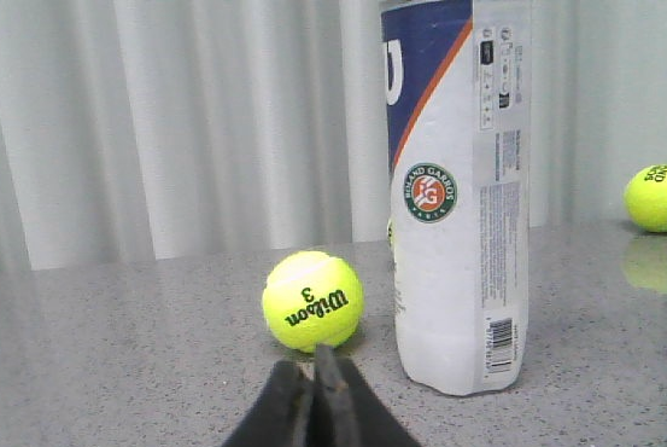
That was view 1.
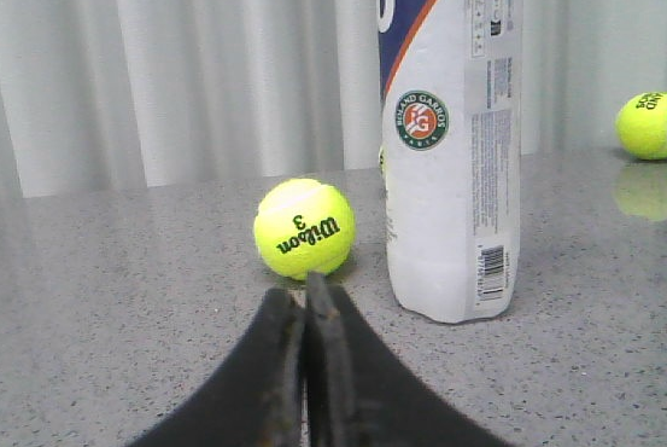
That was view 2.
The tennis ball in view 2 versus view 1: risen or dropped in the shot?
risen
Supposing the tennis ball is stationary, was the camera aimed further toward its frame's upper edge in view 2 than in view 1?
no
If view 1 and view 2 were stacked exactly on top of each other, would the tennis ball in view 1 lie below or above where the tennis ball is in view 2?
below
